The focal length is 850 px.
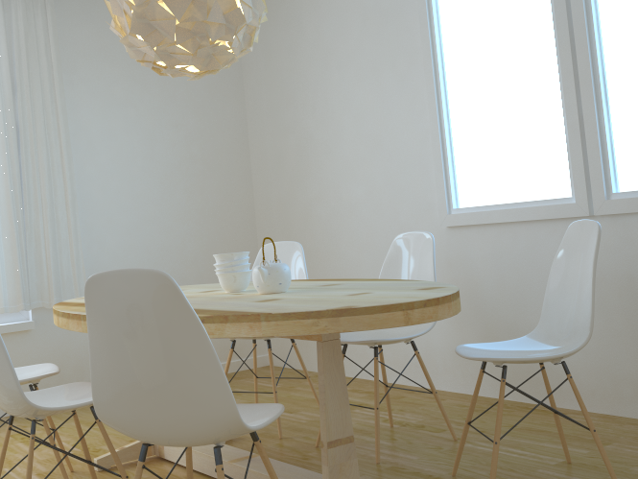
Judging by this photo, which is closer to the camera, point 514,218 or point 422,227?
point 514,218

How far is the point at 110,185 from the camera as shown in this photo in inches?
216

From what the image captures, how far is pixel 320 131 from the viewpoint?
548cm

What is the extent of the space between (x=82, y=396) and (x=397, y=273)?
164 cm

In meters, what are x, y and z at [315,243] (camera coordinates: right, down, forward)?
(-0.03, 0.02, 5.63)

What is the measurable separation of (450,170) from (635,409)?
1.48 metres

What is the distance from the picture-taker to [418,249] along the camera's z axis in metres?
3.89

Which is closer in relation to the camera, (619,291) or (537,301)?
(619,291)

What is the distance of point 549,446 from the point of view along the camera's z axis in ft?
11.6

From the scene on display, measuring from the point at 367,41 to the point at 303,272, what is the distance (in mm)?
1540

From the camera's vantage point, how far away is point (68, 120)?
210 inches

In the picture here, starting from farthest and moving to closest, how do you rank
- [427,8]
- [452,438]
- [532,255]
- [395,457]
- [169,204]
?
[169,204], [427,8], [532,255], [452,438], [395,457]

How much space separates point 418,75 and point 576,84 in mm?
1052

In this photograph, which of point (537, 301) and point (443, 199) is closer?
point (537, 301)

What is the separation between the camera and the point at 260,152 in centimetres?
606

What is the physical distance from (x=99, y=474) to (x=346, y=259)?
226 centimetres

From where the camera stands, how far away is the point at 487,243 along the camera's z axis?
14.6 feet

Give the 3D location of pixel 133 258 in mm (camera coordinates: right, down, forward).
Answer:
(-1227, 128, 5576)

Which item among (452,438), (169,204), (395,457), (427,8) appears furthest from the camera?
(169,204)

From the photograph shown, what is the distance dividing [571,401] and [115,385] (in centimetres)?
265

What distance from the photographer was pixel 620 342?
12.8ft

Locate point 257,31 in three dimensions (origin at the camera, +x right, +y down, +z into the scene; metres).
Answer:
(-0.25, -0.84, 3.37)

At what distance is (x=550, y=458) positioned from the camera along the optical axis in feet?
11.1
